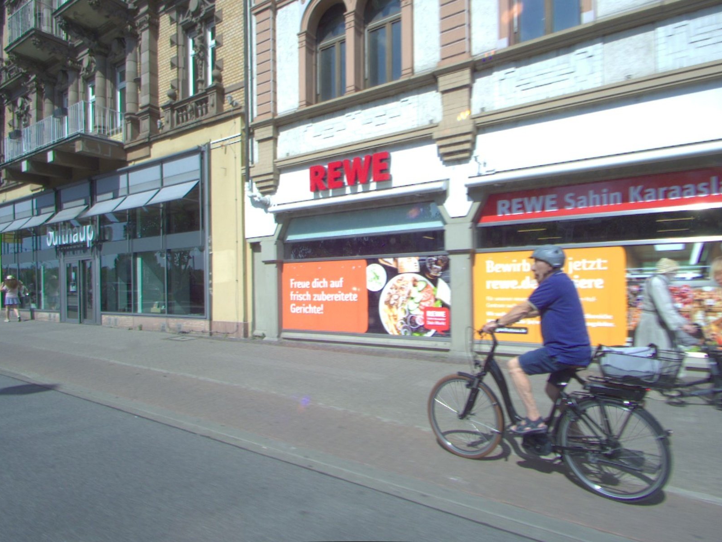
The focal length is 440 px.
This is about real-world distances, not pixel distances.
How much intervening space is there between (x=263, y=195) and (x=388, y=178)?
3389 millimetres

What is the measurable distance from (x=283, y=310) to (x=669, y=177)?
7.87 m

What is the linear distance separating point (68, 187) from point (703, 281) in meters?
18.0

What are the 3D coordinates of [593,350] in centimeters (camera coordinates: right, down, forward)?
(163, 53, 311)

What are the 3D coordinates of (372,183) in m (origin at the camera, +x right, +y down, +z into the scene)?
(0.23, -1.71, 9.05)

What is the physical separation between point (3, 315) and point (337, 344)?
16962 millimetres

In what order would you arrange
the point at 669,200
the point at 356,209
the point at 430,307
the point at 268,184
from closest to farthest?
the point at 669,200
the point at 430,307
the point at 356,209
the point at 268,184

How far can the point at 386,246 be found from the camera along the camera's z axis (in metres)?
15.4

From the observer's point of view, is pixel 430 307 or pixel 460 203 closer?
pixel 460 203

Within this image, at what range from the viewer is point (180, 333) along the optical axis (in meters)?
12.0

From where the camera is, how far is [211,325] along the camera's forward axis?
455 inches

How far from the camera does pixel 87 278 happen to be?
15.4 metres

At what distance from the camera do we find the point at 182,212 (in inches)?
585

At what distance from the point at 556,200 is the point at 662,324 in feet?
9.14

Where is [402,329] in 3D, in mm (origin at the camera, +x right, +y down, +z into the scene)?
(836, 1126, 8871)

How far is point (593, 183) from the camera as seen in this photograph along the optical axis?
7109 mm

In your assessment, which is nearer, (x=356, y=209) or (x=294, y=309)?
(x=356, y=209)

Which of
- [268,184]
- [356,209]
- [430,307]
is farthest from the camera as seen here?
[268,184]

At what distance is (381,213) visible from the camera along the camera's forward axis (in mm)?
9219

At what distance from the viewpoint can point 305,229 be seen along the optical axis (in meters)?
10.3

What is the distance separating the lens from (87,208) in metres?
15.0

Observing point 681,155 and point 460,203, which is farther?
point 460,203

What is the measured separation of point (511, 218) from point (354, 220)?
3.34 m
